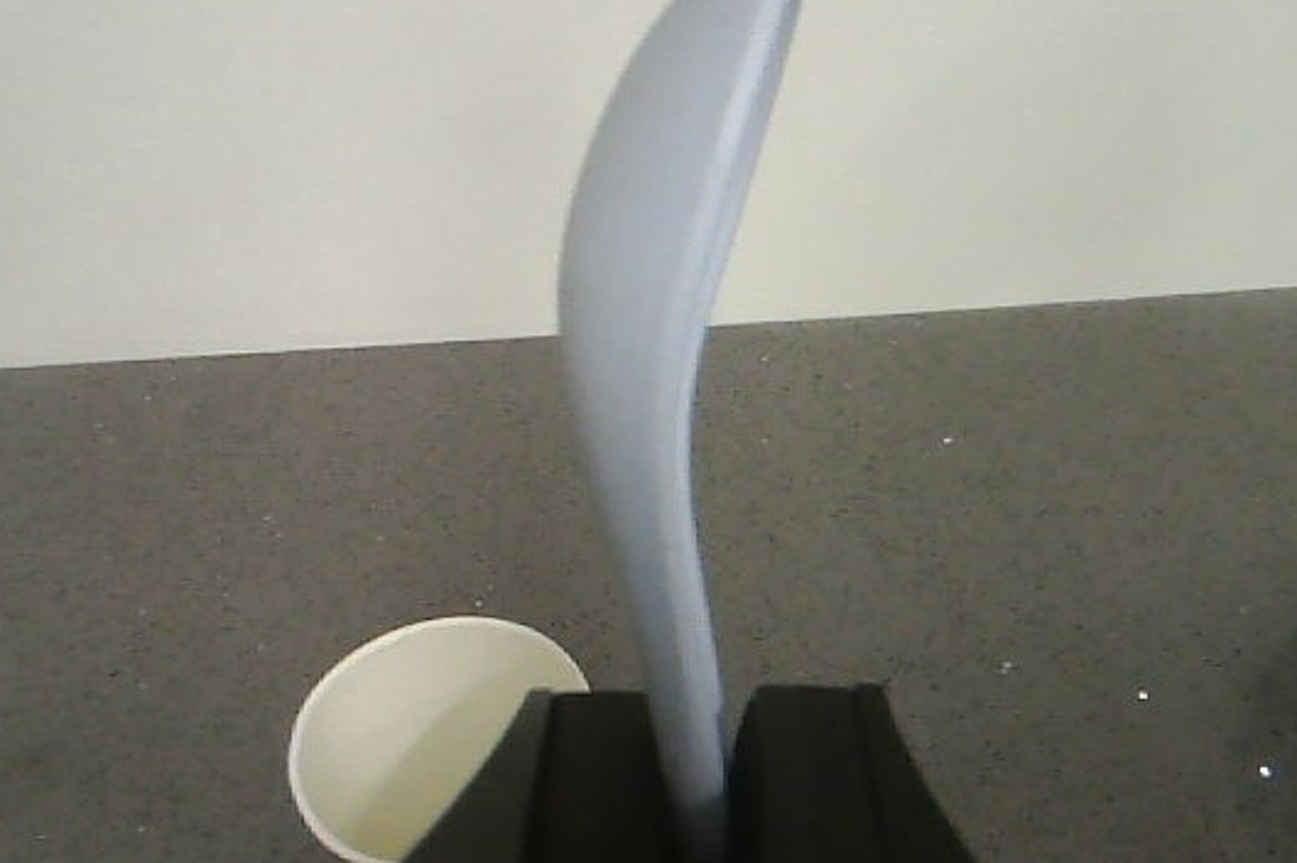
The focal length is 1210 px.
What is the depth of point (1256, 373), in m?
0.708
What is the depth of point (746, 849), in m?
0.090
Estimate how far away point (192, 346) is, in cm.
69.7
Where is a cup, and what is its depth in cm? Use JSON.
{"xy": [405, 719], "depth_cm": 40.5}
